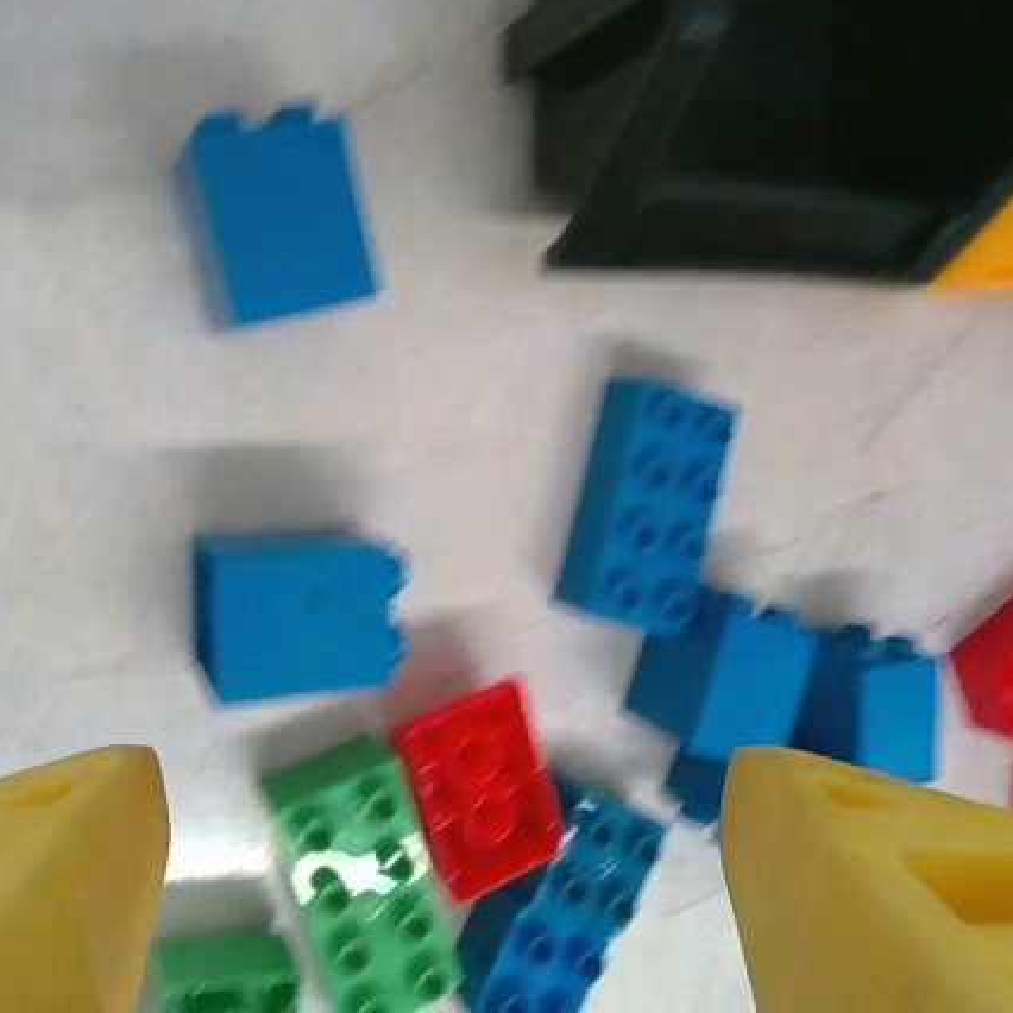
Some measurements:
Q1. If your gaze crosses the photo side to side and lands on the large blue lego near (650,491) later than the green brick near (353,845), which edge is it heading toward, right or left?
A1. right

Q2. Which way, right or left in the camera's view, would the red lego near (486,797) move if kicked on the side turned toward the large blue lego near (650,491)?
A2. left

